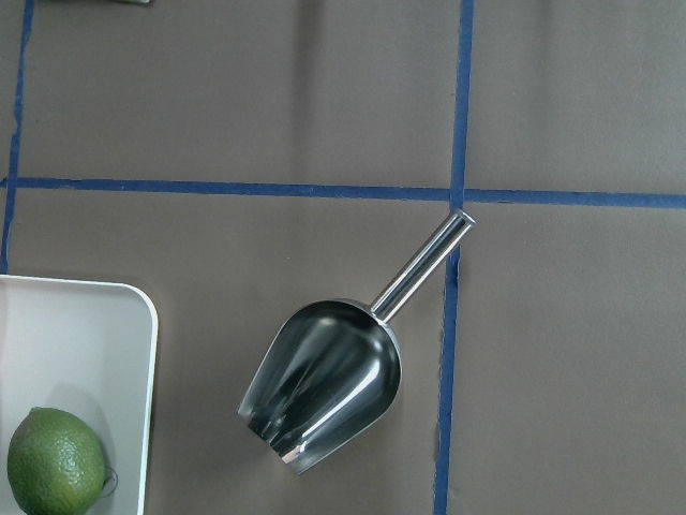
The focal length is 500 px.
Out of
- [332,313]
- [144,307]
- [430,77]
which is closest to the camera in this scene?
[332,313]

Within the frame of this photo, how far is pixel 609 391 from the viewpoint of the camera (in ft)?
1.204

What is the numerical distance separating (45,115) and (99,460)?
312mm

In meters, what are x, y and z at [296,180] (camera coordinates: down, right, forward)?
(-0.063, -0.040, 0.415)

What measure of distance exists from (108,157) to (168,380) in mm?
206

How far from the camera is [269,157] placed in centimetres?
41.9

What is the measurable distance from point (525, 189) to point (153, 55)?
0.341 m

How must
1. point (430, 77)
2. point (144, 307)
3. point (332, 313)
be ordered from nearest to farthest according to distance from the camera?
point (332, 313) < point (430, 77) < point (144, 307)

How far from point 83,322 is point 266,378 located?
0.184 meters

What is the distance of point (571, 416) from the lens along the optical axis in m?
0.370

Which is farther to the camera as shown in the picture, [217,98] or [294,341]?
[217,98]

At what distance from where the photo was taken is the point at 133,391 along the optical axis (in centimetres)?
42.6

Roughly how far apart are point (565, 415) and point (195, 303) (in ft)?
1.011

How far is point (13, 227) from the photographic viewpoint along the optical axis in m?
0.458

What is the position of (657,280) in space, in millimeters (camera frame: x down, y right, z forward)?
(18, 231, 365)

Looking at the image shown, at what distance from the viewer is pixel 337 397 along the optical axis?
0.369m

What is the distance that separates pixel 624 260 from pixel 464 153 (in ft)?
0.469

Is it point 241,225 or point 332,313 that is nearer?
point 332,313

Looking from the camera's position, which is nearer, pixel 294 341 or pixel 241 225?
pixel 294 341

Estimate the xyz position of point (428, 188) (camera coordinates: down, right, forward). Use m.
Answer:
(-0.054, 0.067, 0.396)

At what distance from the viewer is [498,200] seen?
386mm

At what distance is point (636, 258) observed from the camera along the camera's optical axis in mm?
368

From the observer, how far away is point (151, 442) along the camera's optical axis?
42.5 cm
